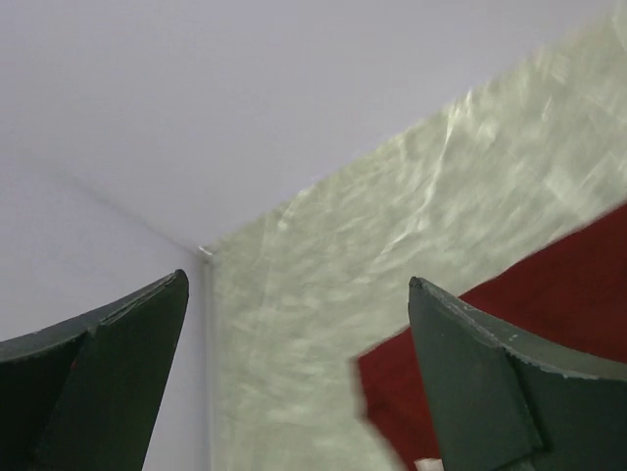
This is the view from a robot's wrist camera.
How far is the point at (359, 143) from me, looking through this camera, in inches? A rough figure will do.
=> 22 inches
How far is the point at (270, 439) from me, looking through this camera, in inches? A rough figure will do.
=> 17 inches
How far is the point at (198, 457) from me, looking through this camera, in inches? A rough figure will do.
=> 19 inches
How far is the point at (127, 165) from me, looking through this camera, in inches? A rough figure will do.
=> 20 inches
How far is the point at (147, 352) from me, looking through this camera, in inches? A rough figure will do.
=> 4 inches
